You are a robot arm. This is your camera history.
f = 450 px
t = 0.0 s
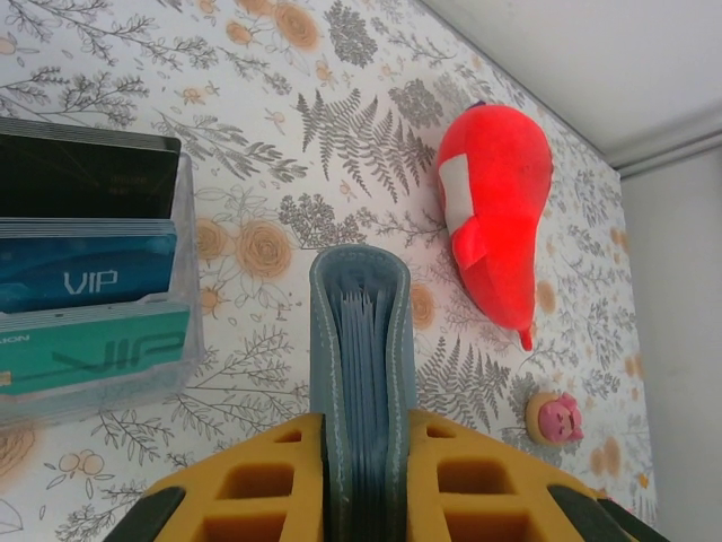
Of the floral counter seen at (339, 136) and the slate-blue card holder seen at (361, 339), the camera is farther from the floral counter.
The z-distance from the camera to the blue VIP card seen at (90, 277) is 7.6 inches.
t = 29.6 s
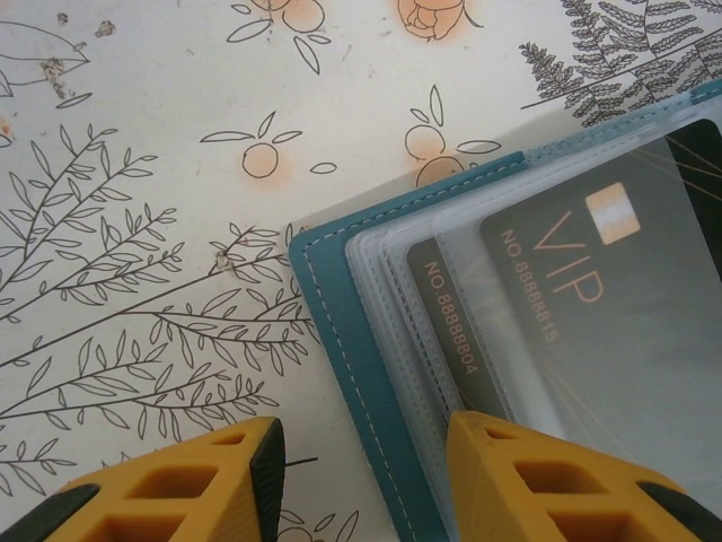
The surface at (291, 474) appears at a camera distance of 4.0 inches.
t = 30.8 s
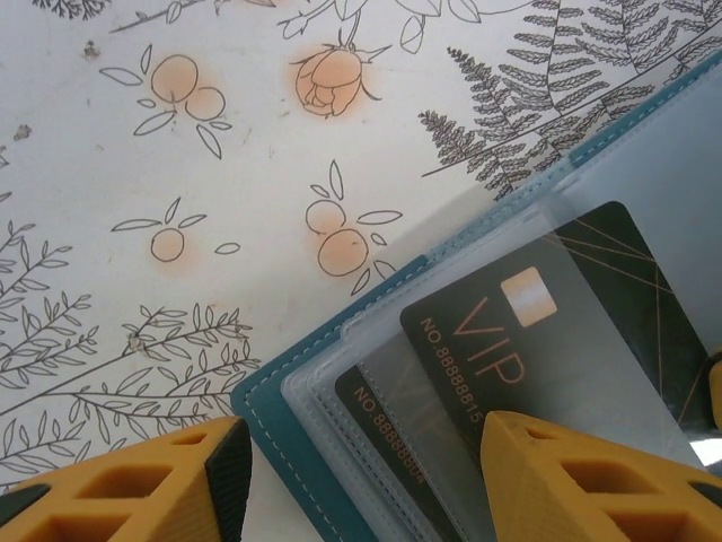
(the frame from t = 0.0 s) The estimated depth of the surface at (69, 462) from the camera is 8.4 inches.
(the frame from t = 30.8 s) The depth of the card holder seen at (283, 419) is 4.0 inches.
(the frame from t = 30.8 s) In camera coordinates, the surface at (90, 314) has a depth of 4.2 inches.
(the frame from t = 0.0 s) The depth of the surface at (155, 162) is 7.8 inches.
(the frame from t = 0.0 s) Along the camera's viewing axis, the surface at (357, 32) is 15.9 inches out.
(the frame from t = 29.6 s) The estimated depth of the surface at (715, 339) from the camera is 3.8 inches.
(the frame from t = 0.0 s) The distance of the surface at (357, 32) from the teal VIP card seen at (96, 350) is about 13.7 inches.
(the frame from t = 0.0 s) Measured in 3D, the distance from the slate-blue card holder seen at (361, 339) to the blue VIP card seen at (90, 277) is 5.9 inches.
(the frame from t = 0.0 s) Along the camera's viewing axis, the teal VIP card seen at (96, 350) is 7.7 inches out.
